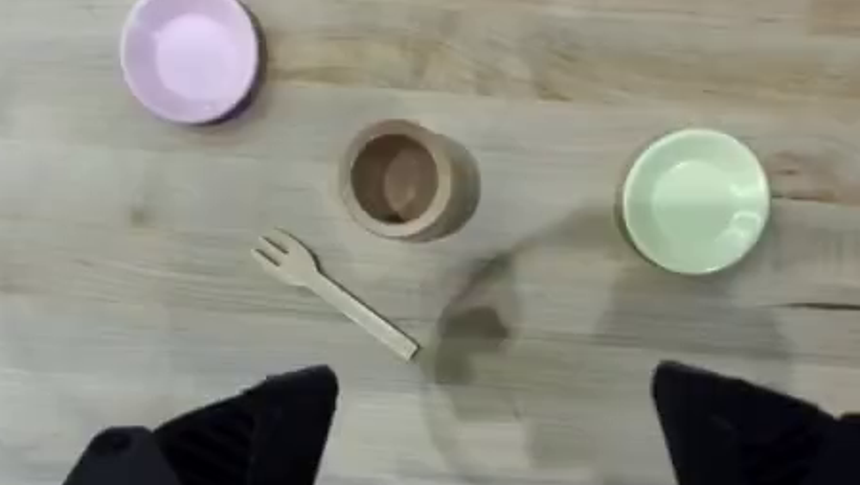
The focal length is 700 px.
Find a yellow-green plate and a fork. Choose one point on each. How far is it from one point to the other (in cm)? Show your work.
Yellow-green plate: at (696, 190), depth ≈ 39.3 cm
Fork: at (282, 255), depth ≈ 41.4 cm
Difference in the image plane ≈ 24.1 cm
Depth difference = 41.4 − 39.3 = 2.1 cm
Total distance = √(difference in the image plane² + depth difference²) = √(24.1² + 2.1²) = 24.2 cm
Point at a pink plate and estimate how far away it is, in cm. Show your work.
Pixel: (188, 50)
Edges: (121, 60), (257, 60)
Apparent size = 257 − 121 = 136 px
Physical size ≈ 7.9 cm
Distance from the camera = focal length × physical size ÷ apparent size = 700 × 7.9 ÷ 136 = 40.7 cm
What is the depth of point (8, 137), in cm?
41.8
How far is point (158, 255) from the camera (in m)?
0.42
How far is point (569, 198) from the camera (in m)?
0.40
